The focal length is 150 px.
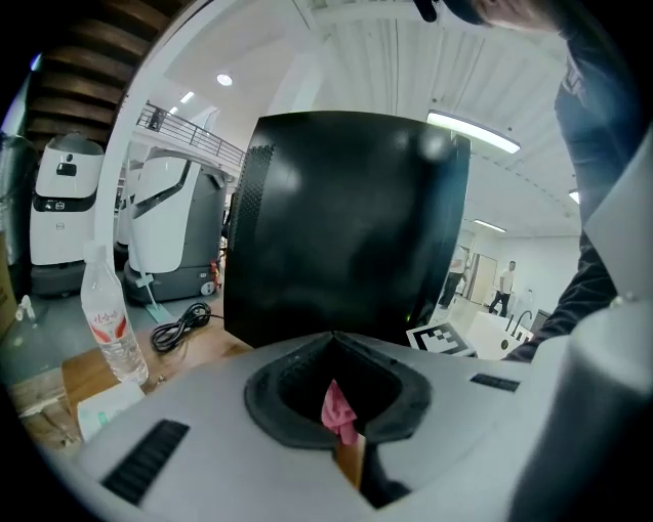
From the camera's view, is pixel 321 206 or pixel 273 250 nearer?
pixel 321 206

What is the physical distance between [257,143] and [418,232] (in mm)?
331

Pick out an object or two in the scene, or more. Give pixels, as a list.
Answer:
- cloth [339, 408]

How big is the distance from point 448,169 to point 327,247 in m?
0.22

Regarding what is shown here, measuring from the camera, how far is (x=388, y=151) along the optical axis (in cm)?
18.9

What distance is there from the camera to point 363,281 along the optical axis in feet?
0.74

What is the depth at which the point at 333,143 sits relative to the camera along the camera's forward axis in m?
0.21

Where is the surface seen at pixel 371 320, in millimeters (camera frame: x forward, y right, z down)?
(231, 71, 95)

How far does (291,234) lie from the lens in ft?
0.81

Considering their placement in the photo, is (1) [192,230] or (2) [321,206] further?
(1) [192,230]

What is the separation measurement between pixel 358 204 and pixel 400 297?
0.497 feet

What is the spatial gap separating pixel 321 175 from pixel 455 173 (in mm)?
206

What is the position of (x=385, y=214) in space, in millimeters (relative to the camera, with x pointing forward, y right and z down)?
(204, 84, -66)

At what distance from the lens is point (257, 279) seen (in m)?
0.28

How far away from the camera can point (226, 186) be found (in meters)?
1.08

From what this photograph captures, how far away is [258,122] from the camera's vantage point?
0.24 meters

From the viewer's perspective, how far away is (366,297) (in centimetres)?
22.8

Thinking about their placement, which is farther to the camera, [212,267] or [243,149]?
[243,149]
